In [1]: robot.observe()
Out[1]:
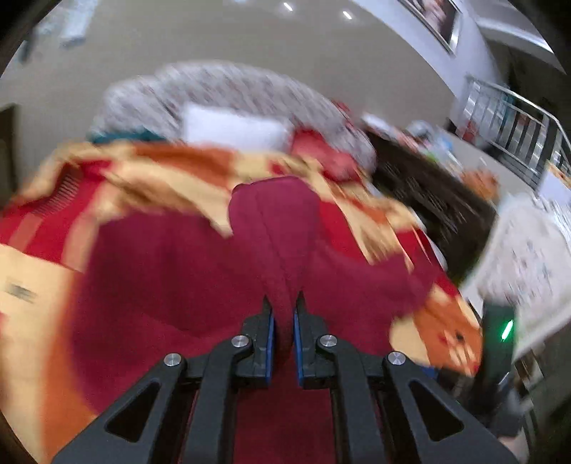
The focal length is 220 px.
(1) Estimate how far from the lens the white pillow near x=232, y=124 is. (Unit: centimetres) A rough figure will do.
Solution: 68 centimetres
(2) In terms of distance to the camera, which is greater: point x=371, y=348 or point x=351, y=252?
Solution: Point x=351, y=252
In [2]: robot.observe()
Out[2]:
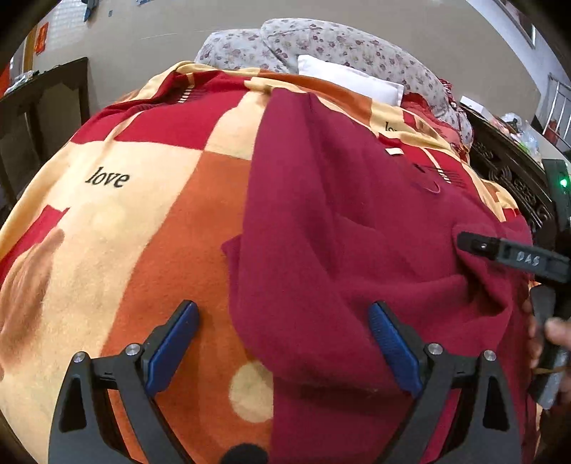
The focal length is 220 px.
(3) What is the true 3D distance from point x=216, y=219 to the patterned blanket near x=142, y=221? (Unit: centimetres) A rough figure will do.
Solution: 5 centimetres
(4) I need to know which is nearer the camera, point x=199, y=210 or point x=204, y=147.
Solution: Point x=199, y=210
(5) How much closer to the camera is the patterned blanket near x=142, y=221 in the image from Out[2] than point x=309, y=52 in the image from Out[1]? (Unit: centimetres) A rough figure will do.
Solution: 74 centimetres
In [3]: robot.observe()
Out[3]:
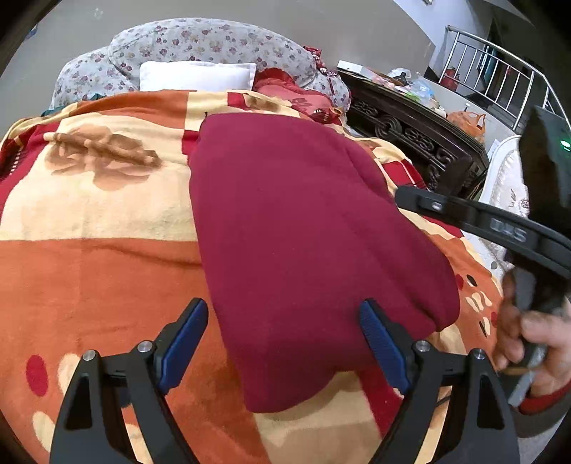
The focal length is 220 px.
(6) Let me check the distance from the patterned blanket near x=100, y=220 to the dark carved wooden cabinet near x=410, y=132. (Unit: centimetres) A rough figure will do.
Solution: 118 centimetres
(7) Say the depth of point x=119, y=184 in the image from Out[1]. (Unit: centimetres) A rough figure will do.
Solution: 27 centimetres
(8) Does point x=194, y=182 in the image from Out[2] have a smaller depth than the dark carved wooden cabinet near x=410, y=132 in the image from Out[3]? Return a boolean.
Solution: True
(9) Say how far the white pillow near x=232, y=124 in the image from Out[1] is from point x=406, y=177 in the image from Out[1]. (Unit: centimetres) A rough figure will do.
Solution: 97 centimetres
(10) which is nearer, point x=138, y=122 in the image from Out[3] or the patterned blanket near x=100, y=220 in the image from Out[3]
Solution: The patterned blanket near x=100, y=220 in the image from Out[3]
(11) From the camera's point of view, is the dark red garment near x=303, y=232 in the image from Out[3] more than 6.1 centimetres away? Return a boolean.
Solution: True
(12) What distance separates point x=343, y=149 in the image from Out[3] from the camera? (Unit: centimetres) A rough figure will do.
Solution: 18 centimetres
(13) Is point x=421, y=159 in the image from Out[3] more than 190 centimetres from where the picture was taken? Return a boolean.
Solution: False
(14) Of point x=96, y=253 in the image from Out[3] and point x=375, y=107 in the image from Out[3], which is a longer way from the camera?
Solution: Point x=375, y=107 in the image from Out[3]
